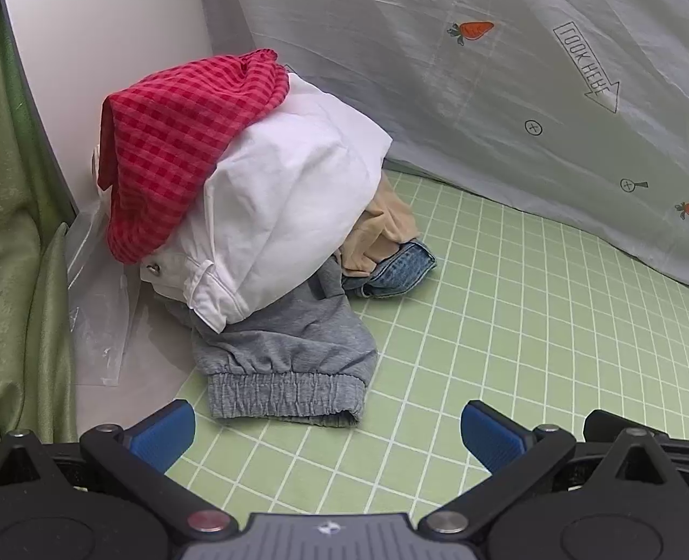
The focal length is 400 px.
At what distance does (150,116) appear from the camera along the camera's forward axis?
1.070 feet

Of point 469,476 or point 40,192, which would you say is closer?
point 469,476

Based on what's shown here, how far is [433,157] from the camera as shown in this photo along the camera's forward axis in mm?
689

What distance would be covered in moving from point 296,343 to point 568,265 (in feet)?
1.45

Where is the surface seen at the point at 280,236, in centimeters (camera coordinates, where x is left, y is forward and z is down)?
(5.7, 36.2, -3.9)

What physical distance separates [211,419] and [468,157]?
57.4 cm

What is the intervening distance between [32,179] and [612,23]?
32.73 inches

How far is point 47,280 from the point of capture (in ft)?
1.30

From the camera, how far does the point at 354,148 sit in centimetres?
44.0

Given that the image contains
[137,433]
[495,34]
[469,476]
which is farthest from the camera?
[495,34]

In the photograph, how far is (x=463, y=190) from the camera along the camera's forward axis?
68.5cm

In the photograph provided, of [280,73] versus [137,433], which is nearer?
[137,433]

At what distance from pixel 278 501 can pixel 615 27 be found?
0.70 metres

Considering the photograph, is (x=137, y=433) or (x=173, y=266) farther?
(x=173, y=266)

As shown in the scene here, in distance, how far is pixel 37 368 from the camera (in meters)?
0.34

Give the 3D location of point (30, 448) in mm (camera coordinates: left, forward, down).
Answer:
(72, 66, 37)

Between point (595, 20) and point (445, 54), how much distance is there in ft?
0.81

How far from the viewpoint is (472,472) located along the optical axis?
334mm

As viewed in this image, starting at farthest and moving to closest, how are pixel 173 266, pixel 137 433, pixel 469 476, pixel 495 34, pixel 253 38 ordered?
pixel 253 38 → pixel 495 34 → pixel 173 266 → pixel 469 476 → pixel 137 433

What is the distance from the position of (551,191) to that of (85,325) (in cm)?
73.9

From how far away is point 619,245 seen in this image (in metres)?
0.62

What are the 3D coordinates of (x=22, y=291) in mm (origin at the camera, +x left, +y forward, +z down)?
(414, 404, 8)

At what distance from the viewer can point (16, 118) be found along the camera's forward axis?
36.0 cm
